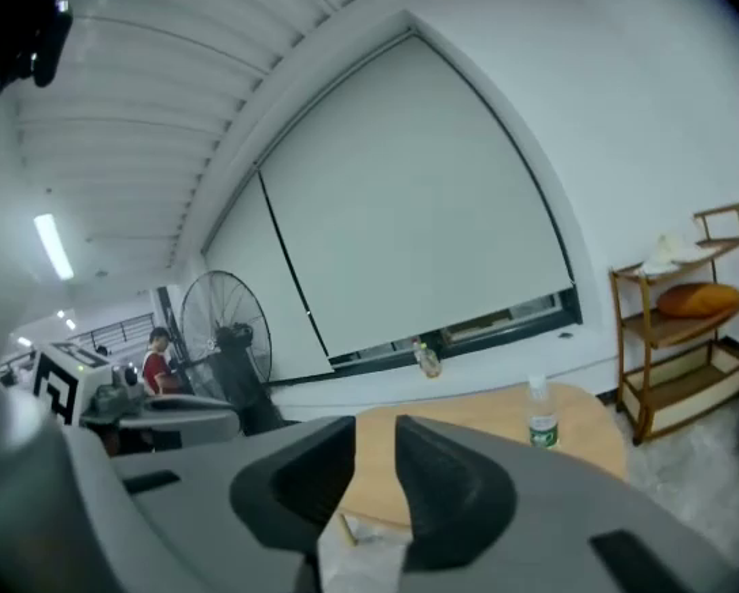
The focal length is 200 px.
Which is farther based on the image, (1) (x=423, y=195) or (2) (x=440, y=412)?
(1) (x=423, y=195)

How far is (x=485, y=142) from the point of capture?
3.020ft

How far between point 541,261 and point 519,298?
229 mm

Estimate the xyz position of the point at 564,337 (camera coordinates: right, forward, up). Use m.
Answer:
(1.050, 0.846, -0.201)

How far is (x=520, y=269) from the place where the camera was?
959mm

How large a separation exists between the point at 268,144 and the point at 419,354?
88.59 inches

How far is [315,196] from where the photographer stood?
1503 millimetres

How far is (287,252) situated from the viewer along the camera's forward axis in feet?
5.727

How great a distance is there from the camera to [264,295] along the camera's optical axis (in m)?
2.026

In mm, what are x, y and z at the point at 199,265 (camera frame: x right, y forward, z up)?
(-2536, 2598, 503)

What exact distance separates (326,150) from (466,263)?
4.225ft

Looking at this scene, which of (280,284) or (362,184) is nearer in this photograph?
(362,184)

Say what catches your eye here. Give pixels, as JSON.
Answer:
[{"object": "tabletop", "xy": [476, 425]}]

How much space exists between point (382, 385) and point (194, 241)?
312.2cm

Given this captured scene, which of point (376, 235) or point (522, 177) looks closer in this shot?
point (522, 177)

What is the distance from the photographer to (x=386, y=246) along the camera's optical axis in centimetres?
130.8

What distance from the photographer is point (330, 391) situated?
1653 millimetres

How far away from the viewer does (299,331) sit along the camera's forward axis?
184.0cm
